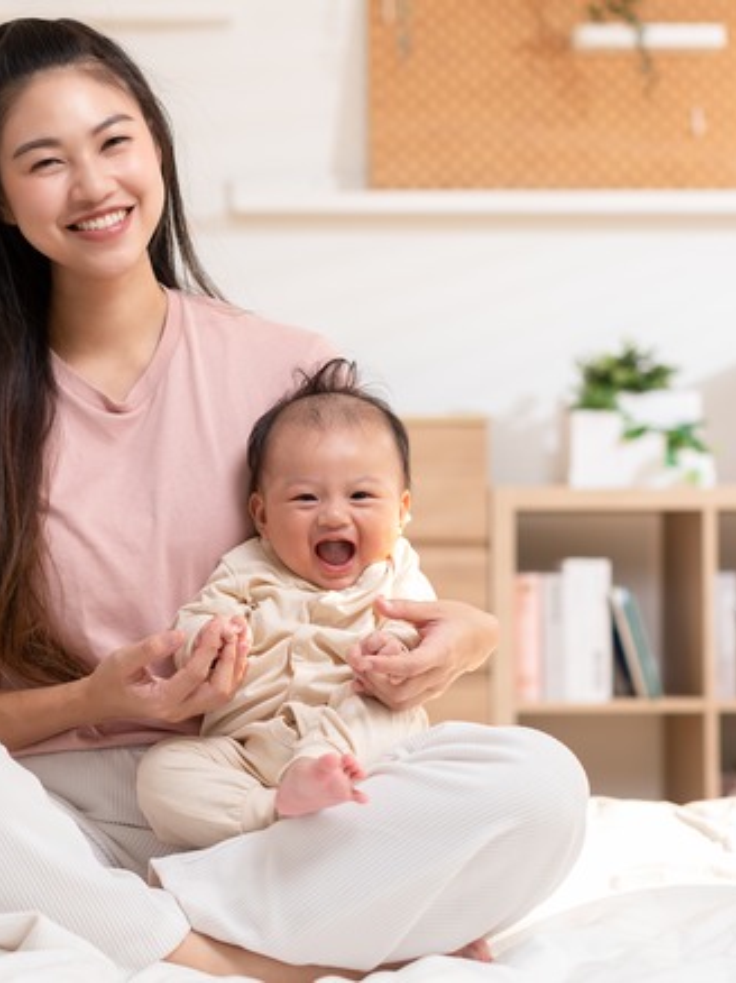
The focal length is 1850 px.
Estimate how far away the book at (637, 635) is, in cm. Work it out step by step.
Edge pixels: (613, 584), (650, 697)
Actual size ≈ 23.0 cm
Size in the image = √((650 - 613)² + (697 - 584)²) = 119 px
Distance from the camera = focal length · actual size / size in the image = 1850 · 23.0 / 119 = 357.6 cm
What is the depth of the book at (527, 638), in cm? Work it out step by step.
Edge pixels: (528, 573), (528, 702)
Actual size ≈ 24.6 cm
Size in the image = 702 - 573 = 129 px
Distance from the camera = focal length · actual size / size in the image = 1850 · 24.6 / 129 = 352.8 cm
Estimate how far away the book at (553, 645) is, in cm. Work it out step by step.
Edge pixels: (553, 572), (553, 701)
Actual size ≈ 24.9 cm
Size in the image = 701 - 572 = 129 px
Distance from the camera = focal length · actual size / size in the image = 1850 · 24.9 / 129 = 357.1 cm
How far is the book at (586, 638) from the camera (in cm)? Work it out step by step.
Edge pixels: (585, 558), (587, 703)
Actual size ≈ 27.8 cm
Size in the image = √((587 - 585)² + (703 - 558)²) = 145 px
Distance from the camera = focal length · actual size / size in the image = 1850 · 27.8 / 145 = 354.7 cm
